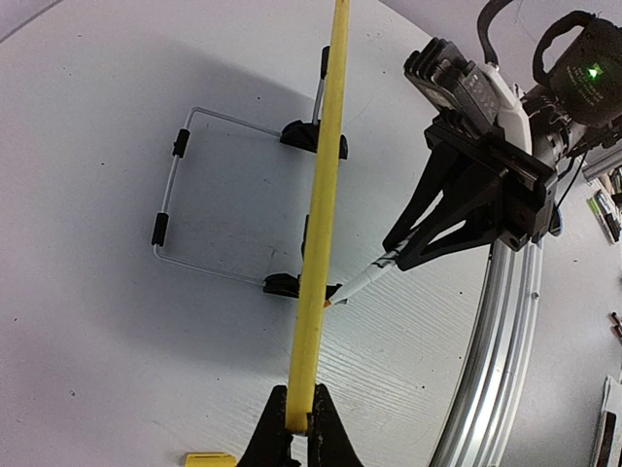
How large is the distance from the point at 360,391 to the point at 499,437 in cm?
20.9

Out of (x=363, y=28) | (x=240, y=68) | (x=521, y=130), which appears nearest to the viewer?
(x=521, y=130)

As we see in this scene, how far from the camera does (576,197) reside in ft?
1.836

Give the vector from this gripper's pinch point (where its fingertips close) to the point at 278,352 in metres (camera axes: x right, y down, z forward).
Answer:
(-0.021, 0.054, 0.173)

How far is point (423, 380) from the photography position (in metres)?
0.301

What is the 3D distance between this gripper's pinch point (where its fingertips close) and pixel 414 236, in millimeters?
133

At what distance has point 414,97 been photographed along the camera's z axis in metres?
0.450

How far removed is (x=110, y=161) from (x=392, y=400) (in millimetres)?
354

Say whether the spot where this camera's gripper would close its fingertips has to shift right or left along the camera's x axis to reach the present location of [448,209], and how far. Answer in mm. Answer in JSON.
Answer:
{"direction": "right", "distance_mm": 88}

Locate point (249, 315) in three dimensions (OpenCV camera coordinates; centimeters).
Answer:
(-4.5, 7.4, 27.0)

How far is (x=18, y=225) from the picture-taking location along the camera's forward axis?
22.2 centimetres

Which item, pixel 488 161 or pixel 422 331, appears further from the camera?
pixel 422 331

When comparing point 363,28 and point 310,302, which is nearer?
point 310,302

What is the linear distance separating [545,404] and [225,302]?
0.467 metres

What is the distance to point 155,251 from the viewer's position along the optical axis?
261 millimetres

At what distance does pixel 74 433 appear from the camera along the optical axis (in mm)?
185

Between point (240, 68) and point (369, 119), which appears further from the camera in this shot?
point (369, 119)

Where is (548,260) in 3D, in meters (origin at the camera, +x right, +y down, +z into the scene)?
(0.403, 0.053, 0.438)

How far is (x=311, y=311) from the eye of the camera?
0.068 m

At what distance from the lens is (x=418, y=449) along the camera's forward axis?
0.273 metres

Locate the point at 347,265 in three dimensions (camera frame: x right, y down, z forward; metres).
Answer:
(0.043, 0.036, 0.318)

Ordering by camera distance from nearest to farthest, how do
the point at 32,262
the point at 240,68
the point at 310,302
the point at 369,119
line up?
1. the point at 310,302
2. the point at 32,262
3. the point at 240,68
4. the point at 369,119

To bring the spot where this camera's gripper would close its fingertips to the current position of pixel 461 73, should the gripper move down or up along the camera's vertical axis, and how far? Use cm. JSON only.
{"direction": "up", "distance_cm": 12.2}

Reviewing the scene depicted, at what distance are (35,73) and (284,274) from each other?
370 millimetres

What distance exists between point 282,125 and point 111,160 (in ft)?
0.599

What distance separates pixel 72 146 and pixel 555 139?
1.358 ft

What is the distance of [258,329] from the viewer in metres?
0.269
